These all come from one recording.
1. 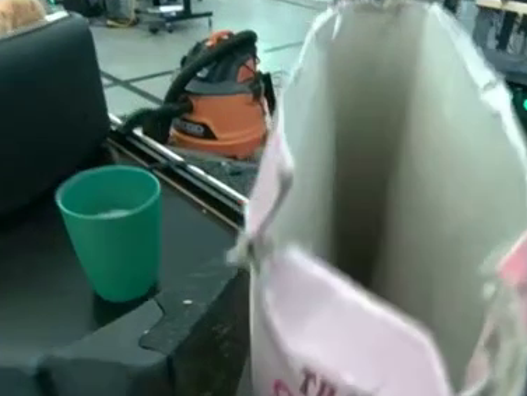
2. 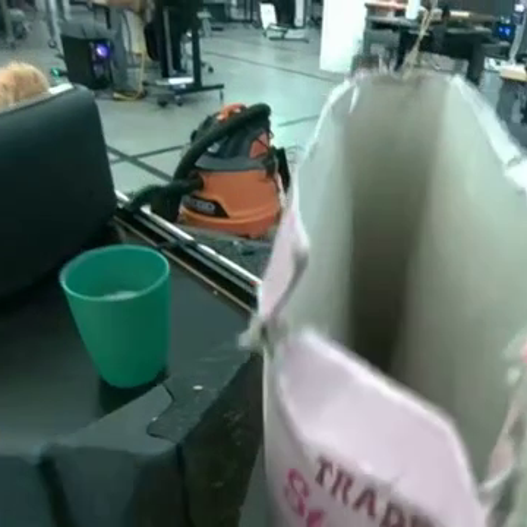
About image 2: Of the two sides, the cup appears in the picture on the left.
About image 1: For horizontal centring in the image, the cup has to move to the right.
